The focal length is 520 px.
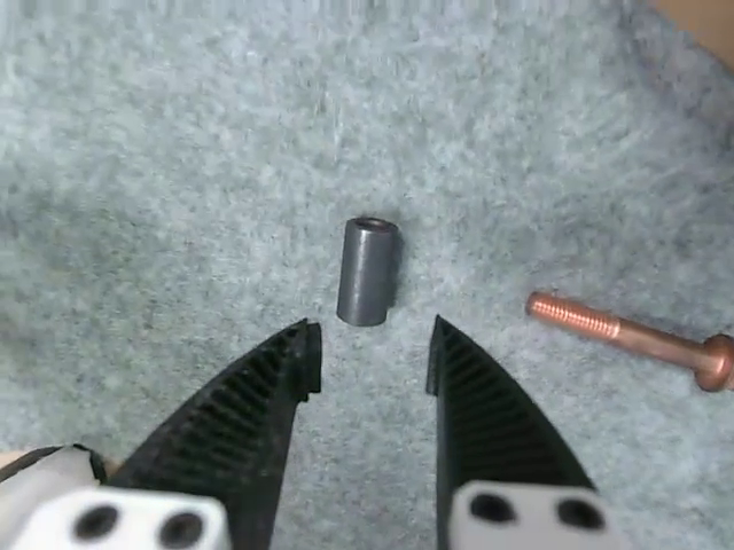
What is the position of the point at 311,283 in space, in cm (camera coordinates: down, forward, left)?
(0.5, 18.7, 1.7)

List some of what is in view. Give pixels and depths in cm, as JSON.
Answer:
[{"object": "sleeve", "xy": [369, 272], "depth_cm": 17.3}, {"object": "copper-coloured bolt", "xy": [631, 337], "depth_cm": 17.3}]

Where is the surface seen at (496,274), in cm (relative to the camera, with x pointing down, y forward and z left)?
(0.2, 17.8, -4.7)

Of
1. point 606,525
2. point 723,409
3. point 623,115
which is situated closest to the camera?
point 606,525

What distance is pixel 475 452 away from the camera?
91mm

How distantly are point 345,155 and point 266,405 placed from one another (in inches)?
3.61

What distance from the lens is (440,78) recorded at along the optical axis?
0.513ft

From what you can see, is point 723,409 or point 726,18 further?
point 723,409

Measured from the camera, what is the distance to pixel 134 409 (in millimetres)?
210

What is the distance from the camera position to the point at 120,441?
0.711 ft

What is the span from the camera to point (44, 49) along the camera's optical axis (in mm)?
163

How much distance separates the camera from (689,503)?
8.00 inches

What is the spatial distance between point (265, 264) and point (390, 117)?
2.62 inches

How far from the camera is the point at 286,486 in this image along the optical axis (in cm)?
21.8

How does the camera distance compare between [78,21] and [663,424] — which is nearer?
[78,21]

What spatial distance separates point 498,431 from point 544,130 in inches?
4.00

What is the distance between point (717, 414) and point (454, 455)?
151 millimetres

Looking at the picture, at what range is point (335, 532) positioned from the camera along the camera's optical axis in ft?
0.736
